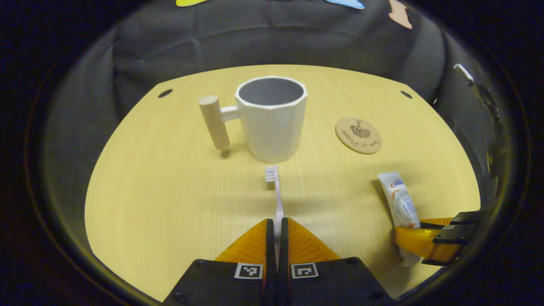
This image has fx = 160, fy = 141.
The depth of the spot at <368, 71> is 485 millimetres.
Between the spot at <308, 196> and the spot at <272, 253>, the one that comes first in depth is the spot at <272, 253>.
Seen from the camera, the spot at <192, 245> lies at a depth of 148 millimetres.
The spot at <173, 64> sits 483 millimetres from the camera.
Measured from the camera, the spot at <259, 188> is 202 millimetres away.
From the lens, the spot at <200, 256> is about 139 millimetres away.
A string stretched from the spot at <368, 71> to the spot at <308, 196> would measure 678 millimetres.
